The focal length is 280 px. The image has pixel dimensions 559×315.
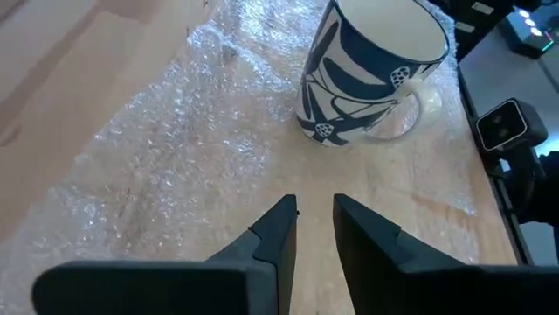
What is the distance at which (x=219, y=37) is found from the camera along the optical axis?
0.278 metres

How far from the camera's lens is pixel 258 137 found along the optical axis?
0.752 ft

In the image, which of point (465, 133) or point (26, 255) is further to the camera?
point (465, 133)

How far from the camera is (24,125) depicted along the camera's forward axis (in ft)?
0.608

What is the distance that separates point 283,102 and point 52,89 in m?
0.176

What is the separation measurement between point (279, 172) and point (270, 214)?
0.131 m

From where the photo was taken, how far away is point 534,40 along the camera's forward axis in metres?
1.701

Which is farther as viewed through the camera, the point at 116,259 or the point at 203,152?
the point at 203,152

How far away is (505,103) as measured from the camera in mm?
278

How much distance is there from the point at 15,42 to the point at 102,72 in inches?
2.58

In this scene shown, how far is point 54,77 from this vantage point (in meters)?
0.209

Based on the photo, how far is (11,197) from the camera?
16.3cm

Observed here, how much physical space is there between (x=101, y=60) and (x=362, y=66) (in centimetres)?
20.5

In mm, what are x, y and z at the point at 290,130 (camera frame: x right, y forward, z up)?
(7, 242, 26)

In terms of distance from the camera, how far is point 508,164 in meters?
0.269

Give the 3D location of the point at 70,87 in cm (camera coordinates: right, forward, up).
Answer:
(-15.7, 20.8, 5.5)

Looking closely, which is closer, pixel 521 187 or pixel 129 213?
pixel 129 213

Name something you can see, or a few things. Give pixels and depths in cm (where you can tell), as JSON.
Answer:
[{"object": "clear bubble wrap sheet", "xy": [166, 150]}, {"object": "mug", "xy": [367, 74], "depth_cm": 16.5}]
